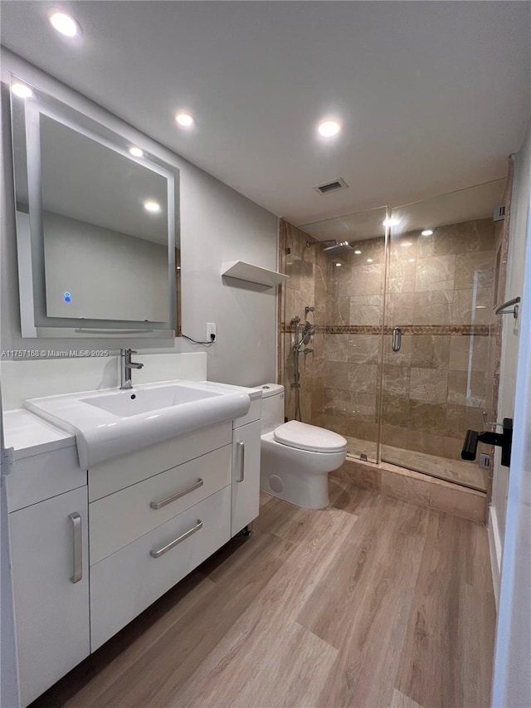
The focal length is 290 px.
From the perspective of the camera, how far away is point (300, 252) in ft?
8.88

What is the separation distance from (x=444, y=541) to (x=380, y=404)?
1.12 meters

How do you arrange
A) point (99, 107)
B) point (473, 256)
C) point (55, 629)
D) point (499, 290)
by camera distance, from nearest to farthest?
point (55, 629)
point (99, 107)
point (499, 290)
point (473, 256)

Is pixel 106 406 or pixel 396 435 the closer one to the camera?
pixel 106 406

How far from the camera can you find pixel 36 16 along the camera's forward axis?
3.08 ft

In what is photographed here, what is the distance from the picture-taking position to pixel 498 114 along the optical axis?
1315 mm

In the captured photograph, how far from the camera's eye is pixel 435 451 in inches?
96.7

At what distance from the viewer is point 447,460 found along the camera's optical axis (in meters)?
2.32

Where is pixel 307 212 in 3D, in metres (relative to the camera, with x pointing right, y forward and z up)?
(0.34, 2.39, 1.15)

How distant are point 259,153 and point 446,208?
1.51m

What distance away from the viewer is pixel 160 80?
3.84 ft

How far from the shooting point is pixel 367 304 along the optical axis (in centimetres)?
280

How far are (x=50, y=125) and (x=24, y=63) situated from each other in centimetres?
19

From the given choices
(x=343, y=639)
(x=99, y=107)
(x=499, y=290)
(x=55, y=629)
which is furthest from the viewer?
(x=499, y=290)

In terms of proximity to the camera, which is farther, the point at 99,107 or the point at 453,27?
the point at 99,107

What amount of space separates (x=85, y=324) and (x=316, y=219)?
2025 mm

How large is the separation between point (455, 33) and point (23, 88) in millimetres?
1545

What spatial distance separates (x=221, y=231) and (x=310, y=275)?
1.14 metres

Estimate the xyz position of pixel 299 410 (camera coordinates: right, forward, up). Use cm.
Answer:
(31, 269, -52)

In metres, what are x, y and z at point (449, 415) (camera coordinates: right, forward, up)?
(1.55, 2.48, -0.52)

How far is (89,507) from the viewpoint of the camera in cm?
89

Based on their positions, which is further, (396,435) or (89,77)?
(396,435)

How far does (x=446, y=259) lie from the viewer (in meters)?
2.47
